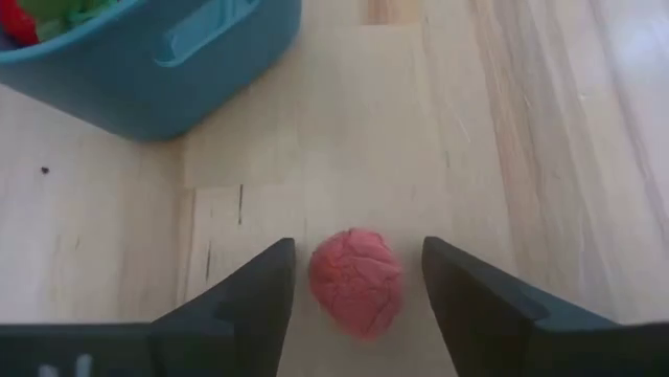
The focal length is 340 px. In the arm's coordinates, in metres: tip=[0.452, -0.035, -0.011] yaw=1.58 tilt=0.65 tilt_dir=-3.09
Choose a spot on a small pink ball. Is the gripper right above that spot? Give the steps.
Small pink ball: pixel (355, 283)
Going straight down, the gripper lands at: (365, 249)
Error right in the image ≈ -0.004 m
Error up in the image ≈ -0.011 m
Image right, in the arm's axes = (cos(yaw), sin(yaw)) = (cos(1.58), sin(1.58)) = (-0.009, 1.000)
Image up, in the arm's axes = (-sin(yaw), cos(yaw)) = (-1.000, -0.009)
Move = error right × image right + error up × image up = -0.004 × (-0.009, 1.000) + (-0.011) × (-1.000, -0.009) = (0.011, -0.004) m
Goal = tip + move = (0.452, -0.035) + (0.011, -0.004) = (0.463, -0.039) m
Length of the move = √(0.011² + (-0.004)²) = 0.012 m
Lined up (within 0.02 m)? 0.012 < 0.02, so yes
